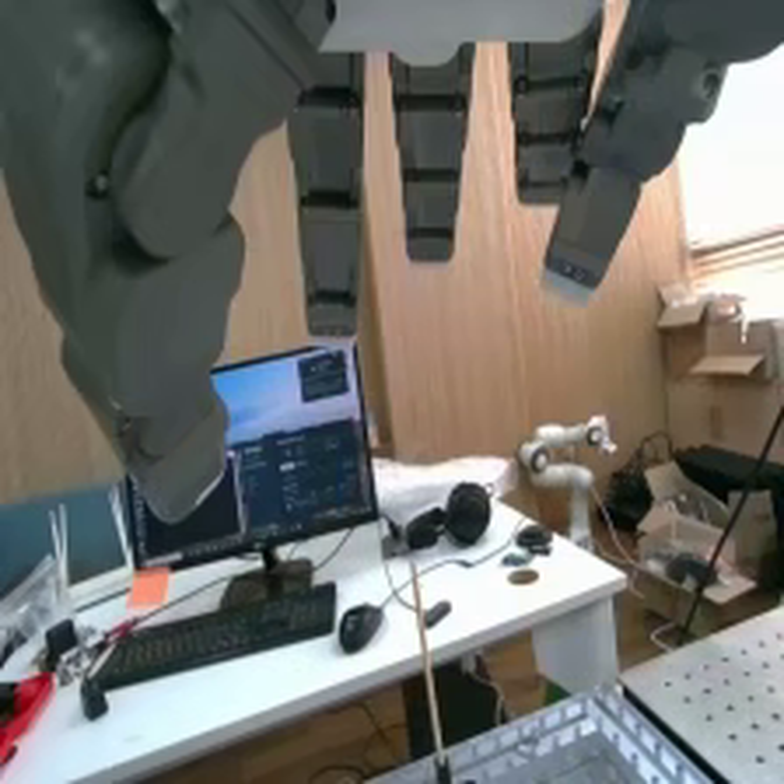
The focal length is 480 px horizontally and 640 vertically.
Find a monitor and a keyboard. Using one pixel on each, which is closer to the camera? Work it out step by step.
Monitor: at (299, 449), depth: about 111.2 cm
Keyboard: at (215, 638), depth: about 91.2 cm
Comparison: 91.2 < 111.2
Closer: keyboard
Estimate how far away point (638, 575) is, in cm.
242.0
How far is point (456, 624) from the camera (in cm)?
83.4
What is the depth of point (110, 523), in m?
2.378
